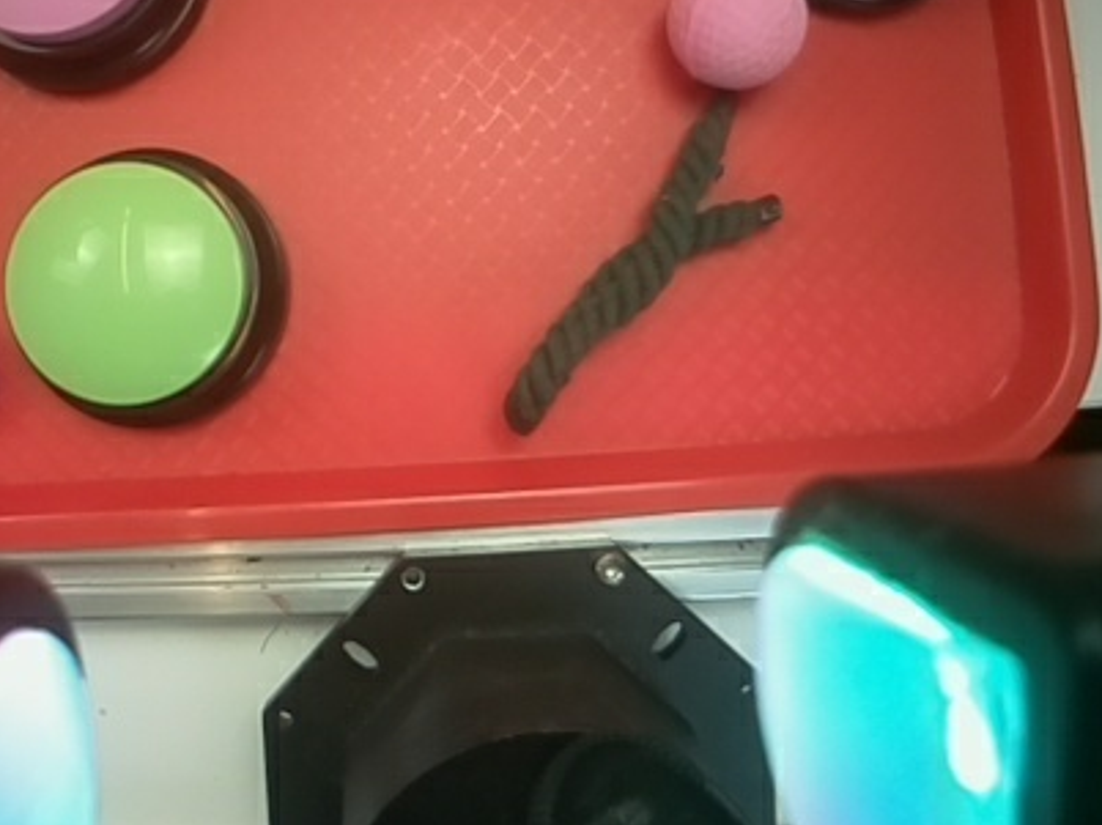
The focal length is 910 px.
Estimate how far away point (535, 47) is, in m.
0.297
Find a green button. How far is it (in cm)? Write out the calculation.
Position in the image: (127, 261)
Edges: (6, 283), (250, 283)
Size in the image = 250 - 6 = 244 px
True size ≈ 7.1 cm
Depth = focal length * true size / size in the image = 910 * 7.1 / 244 = 26.5 cm
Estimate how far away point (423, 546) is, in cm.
28.3
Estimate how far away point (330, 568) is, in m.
0.286
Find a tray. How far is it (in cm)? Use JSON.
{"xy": [431, 69], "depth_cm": 29.6}
